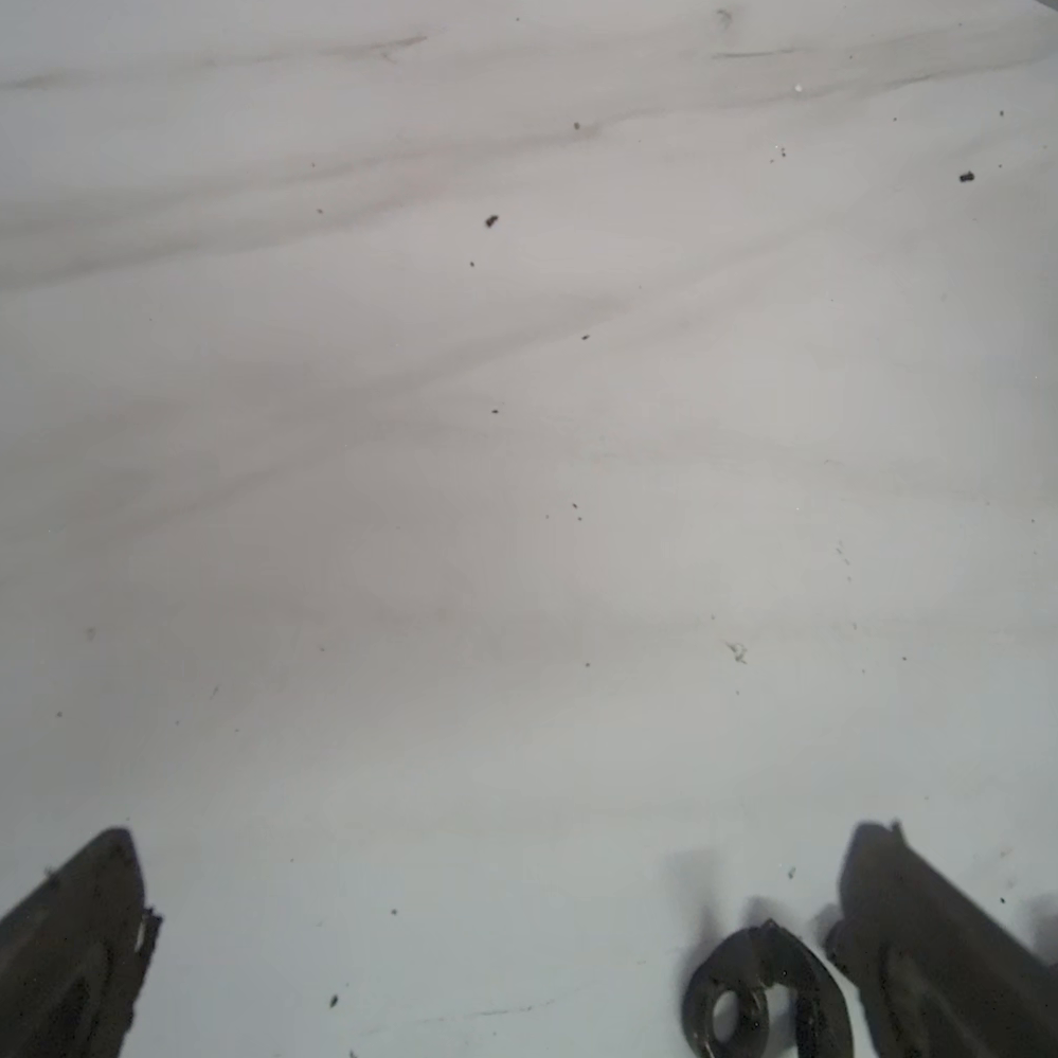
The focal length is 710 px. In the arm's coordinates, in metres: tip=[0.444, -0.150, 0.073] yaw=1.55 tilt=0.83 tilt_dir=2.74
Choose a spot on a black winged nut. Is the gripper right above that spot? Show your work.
Black winged nut: pixel (764, 1011)
Where the gripper would land: (390, 803)
Error right in the picture ≈ 0.088 m
Error up in the picture ≈ -0.045 m
Picture right, in the arm's axes = (cos(yaw), sin(yaw)) = (cos(1.55), sin(1.55)) = (0.021, 1.000)
Picture up, in the arm's axes = (-sin(yaw), cos(yaw)) = (-1.000, 0.021)
Move = error right * picture right + error up * picture up = 0.088 * (0.021, 1.000) + (-0.045) * (-1.000, 0.021) = (0.047, 0.087) m
Goal = tip + move = (0.444, -0.150) + (0.047, 0.087) = (0.491, -0.063) m
Distance to move = sqrt(0.047^2 + 0.087^2) = 0.099 m
Lined up (within 0.02 m)? 0.099 >= 0.02, so no
